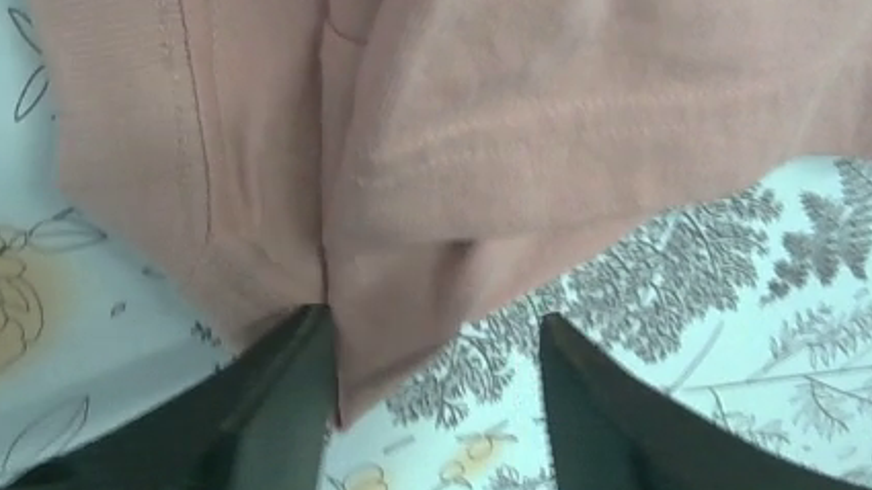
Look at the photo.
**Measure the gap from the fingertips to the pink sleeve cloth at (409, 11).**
0.059 meters

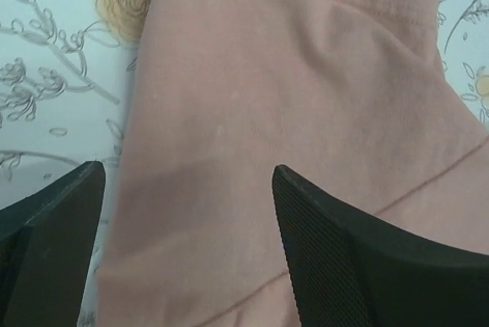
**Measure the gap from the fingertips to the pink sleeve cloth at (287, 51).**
0.088 meters

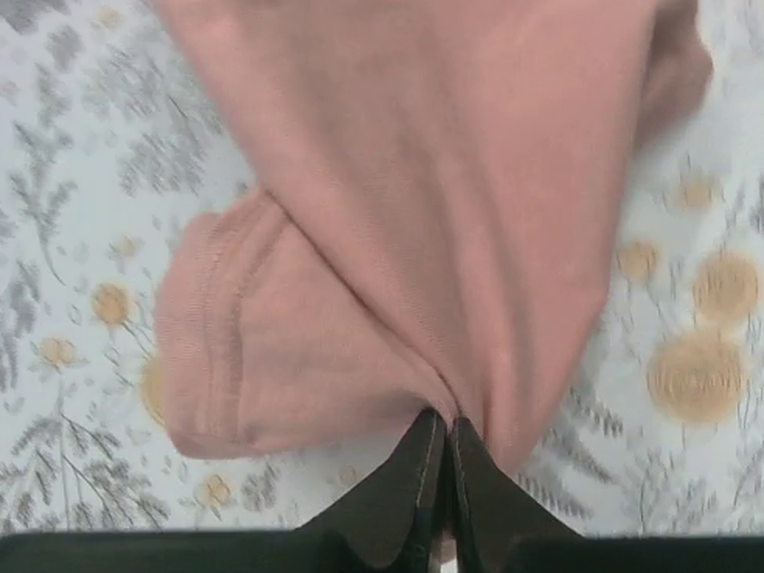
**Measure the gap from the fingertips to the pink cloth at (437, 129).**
0.094 meters

